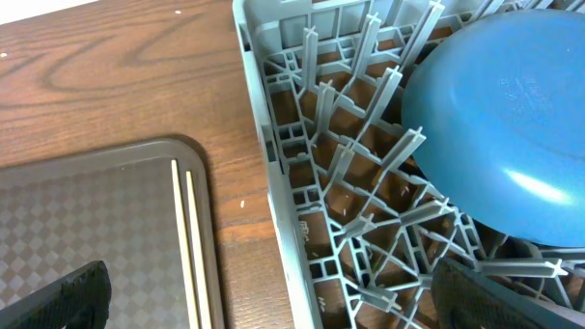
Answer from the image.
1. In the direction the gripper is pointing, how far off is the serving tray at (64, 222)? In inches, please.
7.7 in
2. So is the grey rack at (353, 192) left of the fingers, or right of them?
right
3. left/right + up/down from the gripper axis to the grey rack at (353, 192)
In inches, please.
right 3.0 in, down 2.9 in
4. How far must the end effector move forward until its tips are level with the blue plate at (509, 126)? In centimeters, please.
13.3 cm
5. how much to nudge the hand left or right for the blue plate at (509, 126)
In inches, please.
right 6.3 in
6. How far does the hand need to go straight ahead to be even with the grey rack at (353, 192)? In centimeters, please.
19.8 cm
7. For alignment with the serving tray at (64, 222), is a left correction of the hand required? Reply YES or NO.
YES
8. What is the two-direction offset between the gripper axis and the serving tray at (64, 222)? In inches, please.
left 8.5 in, down 4.3 in
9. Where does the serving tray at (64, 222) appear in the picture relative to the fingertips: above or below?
above
